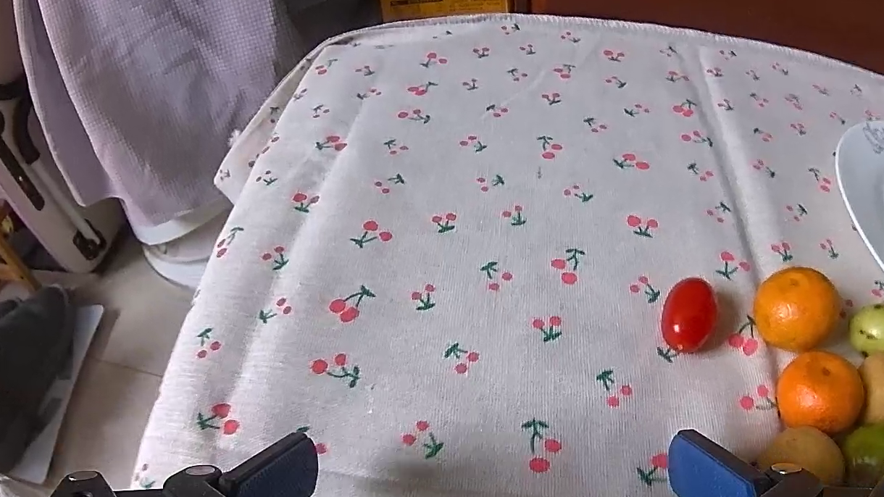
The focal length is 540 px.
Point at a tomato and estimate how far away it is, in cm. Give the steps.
Pixel: (687, 314)
Endpoints: (689, 277), (689, 353)
Apparent size = 353 - 277 = 76 px
Real size ~ 2.8 cm
Distance from the camera = focal length * real size / apparent size = 540 * 2.8 / 76 = 19.9 cm
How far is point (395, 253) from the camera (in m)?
0.220
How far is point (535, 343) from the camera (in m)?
0.195
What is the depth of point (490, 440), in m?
0.173
